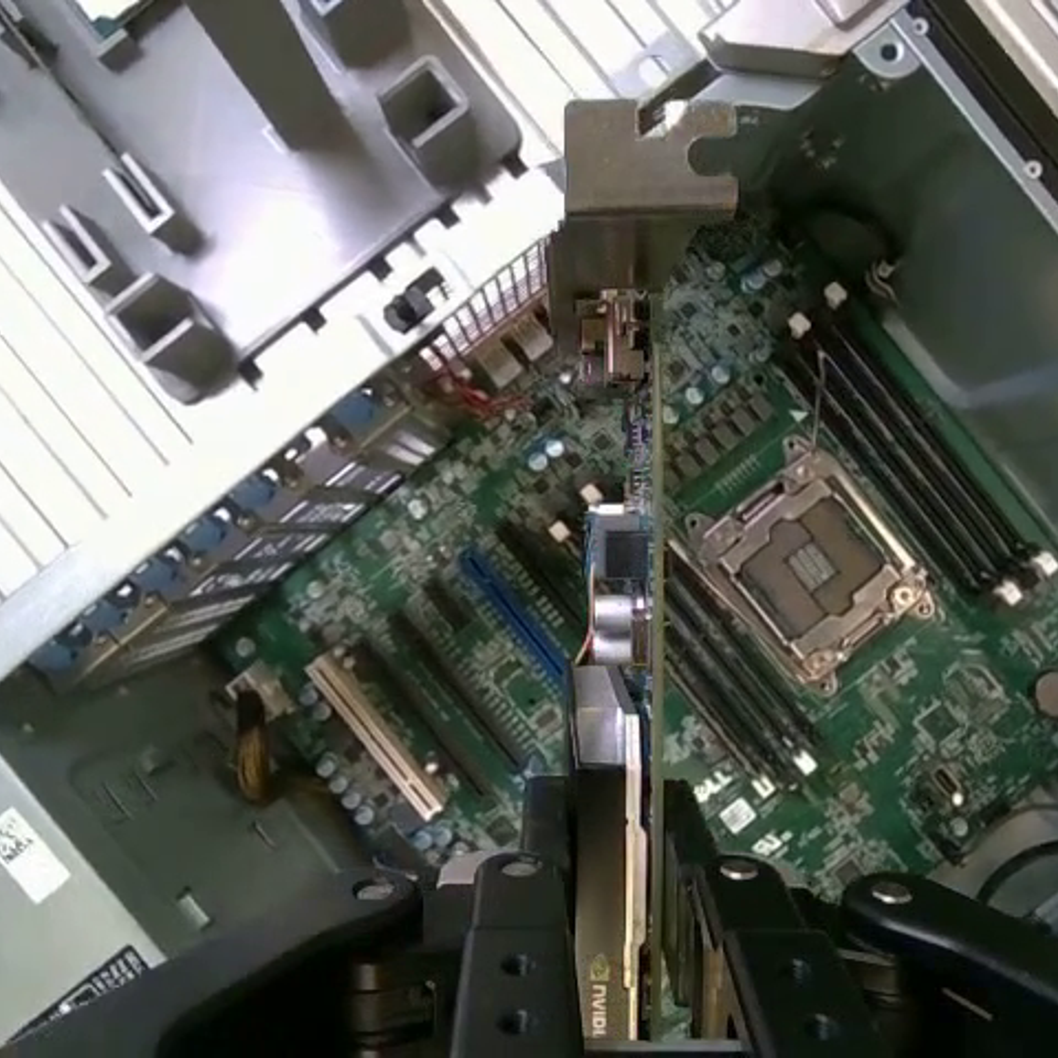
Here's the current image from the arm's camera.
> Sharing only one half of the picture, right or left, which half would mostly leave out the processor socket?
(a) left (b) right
(a)
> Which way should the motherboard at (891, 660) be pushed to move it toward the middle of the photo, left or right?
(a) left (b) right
(a)
